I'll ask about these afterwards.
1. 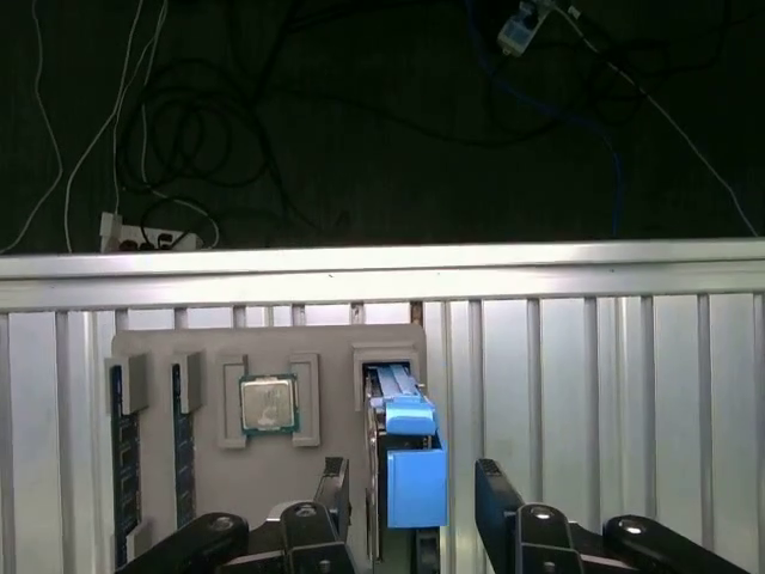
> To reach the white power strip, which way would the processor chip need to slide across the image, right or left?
Left.
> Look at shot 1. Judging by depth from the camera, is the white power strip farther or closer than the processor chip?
Farther.
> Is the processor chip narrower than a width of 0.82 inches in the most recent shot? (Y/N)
N.
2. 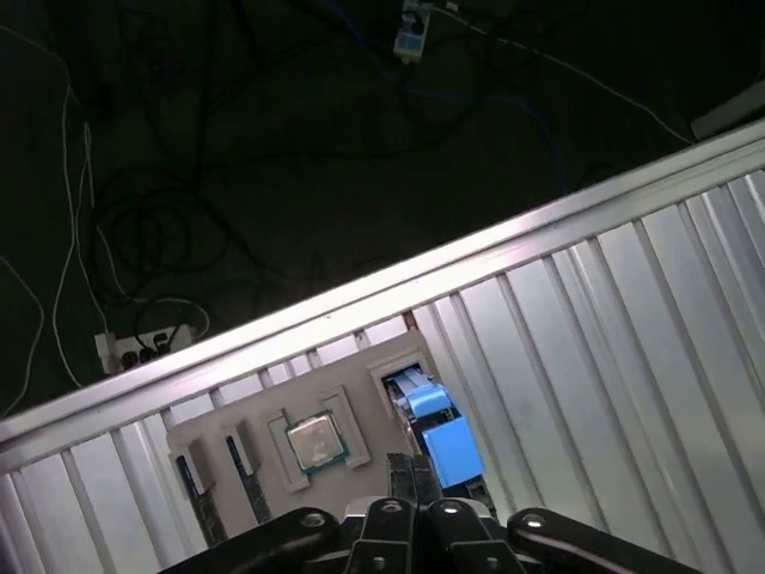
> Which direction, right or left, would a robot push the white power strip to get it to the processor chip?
Right.
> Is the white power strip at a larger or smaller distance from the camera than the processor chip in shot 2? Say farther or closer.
Farther.
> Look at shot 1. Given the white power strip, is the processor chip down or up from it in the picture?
Down.
